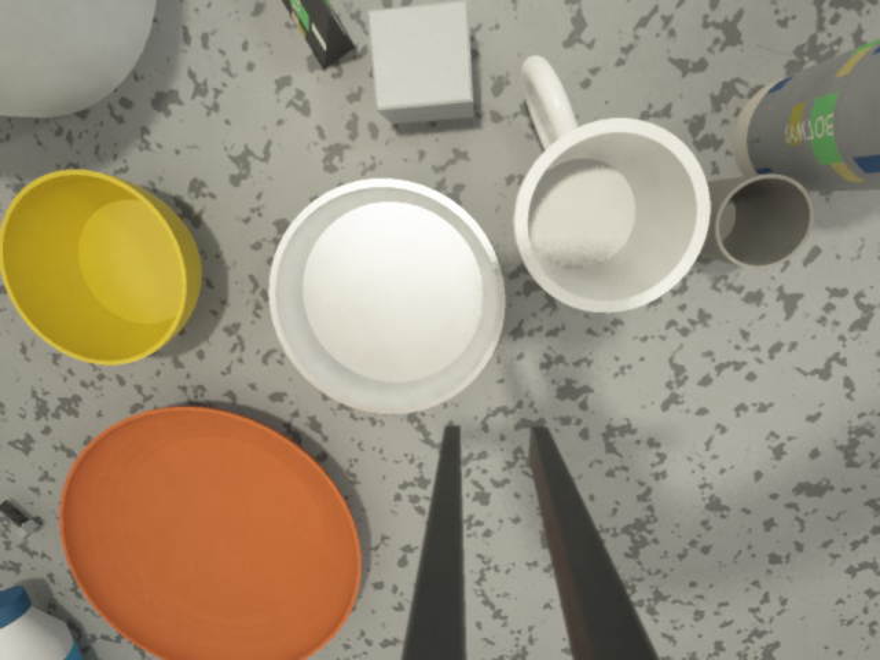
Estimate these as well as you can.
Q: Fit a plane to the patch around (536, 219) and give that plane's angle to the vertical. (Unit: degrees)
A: 90
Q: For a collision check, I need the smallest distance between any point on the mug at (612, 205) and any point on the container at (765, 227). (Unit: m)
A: 0.008
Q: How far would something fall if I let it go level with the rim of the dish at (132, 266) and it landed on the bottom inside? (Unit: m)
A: 0.037
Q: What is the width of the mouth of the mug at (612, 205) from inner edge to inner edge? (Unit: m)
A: 0.069
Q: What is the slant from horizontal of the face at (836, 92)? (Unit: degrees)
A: 90
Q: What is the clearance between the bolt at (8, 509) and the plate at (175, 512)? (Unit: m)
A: 0.037
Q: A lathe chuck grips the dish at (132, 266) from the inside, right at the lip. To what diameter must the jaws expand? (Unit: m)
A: 0.099
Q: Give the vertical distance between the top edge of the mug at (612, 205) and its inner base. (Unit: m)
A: 0.069
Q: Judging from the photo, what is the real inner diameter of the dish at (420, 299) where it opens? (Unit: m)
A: 0.125
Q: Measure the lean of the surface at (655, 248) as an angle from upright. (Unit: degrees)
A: 4
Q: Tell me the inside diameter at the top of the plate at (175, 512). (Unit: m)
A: 0.199
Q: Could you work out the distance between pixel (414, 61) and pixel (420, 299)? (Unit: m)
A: 0.125
